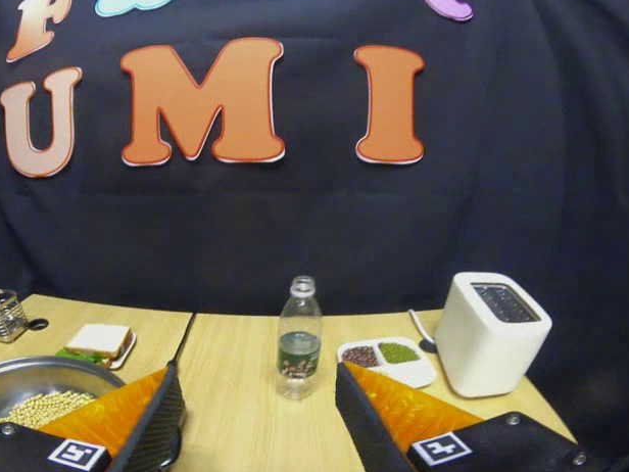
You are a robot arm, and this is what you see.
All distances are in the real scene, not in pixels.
the spot at (259, 73) to the spot at (412, 94) dist = 34.7 centimetres
camera-to-spot at (235, 292) distance = 77.2 centimetres
viewer distance to the spot at (336, 258) = 77.3 centimetres
estimated depth of the spot at (363, 26) = 59.9 centimetres
the spot at (235, 287) depth estimate = 76.7 centimetres
distance camera to the spot at (412, 94) = 66.8 centimetres
